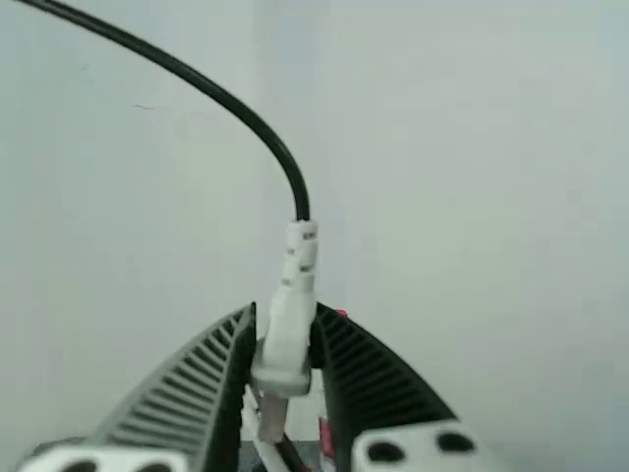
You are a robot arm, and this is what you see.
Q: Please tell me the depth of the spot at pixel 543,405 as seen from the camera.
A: The z-distance from the camera to the spot at pixel 543,405 is 67.4 cm.
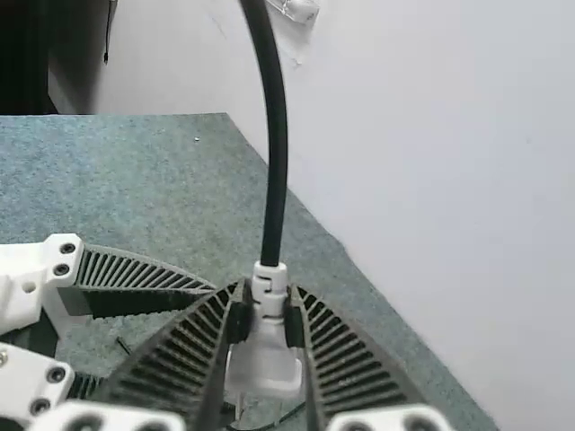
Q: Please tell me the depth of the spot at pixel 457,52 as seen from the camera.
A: The z-distance from the camera to the spot at pixel 457,52 is 47.2 cm.
